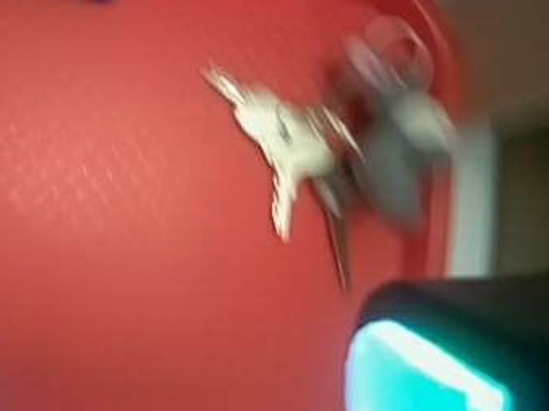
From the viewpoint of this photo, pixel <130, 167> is 9.2 inches away.
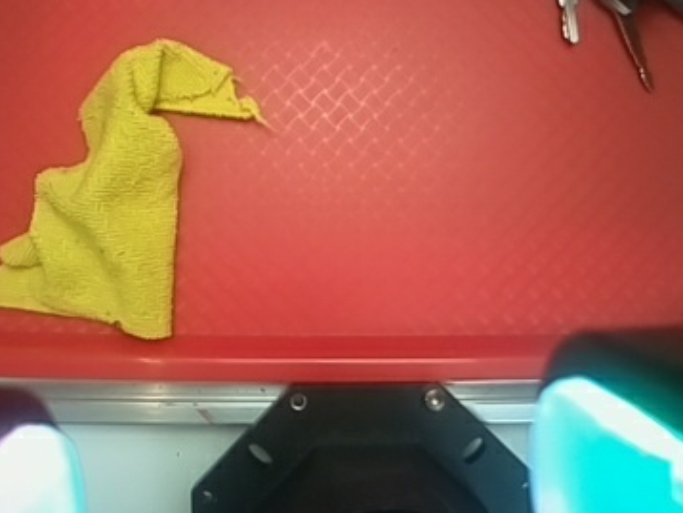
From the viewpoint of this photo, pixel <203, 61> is 10.8 inches away.
